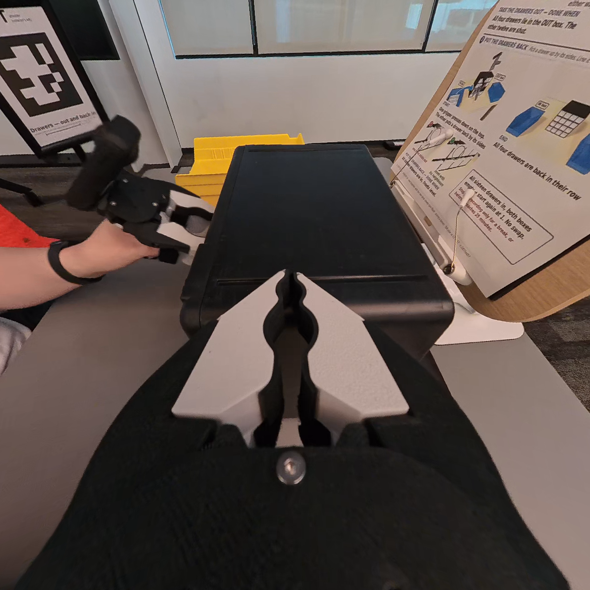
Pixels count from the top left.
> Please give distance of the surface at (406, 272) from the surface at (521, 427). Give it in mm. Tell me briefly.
Close to 291 mm.
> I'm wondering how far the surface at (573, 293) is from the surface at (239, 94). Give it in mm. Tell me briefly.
roughly 2981 mm
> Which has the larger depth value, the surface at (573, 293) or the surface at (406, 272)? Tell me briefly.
I'd go with the surface at (573, 293).
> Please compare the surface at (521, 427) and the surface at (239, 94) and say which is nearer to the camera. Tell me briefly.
I'd say the surface at (521, 427).
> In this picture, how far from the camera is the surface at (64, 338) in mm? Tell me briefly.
Roughly 377 mm.
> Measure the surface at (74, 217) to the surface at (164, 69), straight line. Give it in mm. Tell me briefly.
It's about 1527 mm.
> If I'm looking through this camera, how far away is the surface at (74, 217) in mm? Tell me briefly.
About 1910 mm from the camera.
